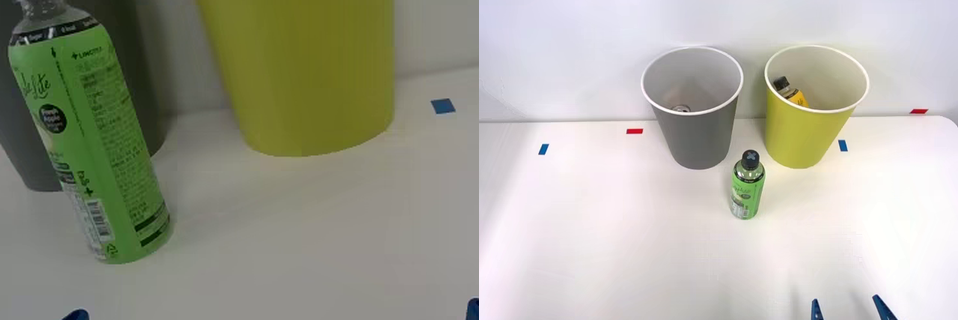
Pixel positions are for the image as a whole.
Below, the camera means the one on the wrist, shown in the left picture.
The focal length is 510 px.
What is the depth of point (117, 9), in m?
0.474
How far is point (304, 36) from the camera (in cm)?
41.6
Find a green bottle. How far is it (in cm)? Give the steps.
Location: (85, 134)
Edges: (34, 125), (128, 90)
Apparent size = sqrt((128 - 34)^2 + (125 - 90)^2) = 100 px
Actual size ≈ 6.4 cm
Distance from the camera = focal length * actual size / apparent size = 510 * 6.4 / 100 = 32.6 cm
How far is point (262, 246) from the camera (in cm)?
35.7
